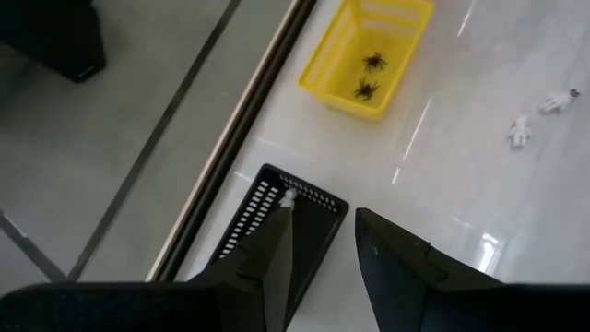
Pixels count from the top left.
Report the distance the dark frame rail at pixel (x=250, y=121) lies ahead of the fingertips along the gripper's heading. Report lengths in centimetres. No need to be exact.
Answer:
about 33 centimetres
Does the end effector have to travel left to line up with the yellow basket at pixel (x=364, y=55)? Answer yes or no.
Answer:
no
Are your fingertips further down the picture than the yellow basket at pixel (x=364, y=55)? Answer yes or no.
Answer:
yes
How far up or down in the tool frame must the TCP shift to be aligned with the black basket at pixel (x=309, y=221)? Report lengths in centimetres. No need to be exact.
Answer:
down by 13 centimetres
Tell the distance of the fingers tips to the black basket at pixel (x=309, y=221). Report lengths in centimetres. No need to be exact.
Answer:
about 25 centimetres
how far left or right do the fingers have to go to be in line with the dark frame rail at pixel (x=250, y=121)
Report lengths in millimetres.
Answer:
left by 80 millimetres
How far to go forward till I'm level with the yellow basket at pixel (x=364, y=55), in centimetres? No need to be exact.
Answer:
about 34 centimetres
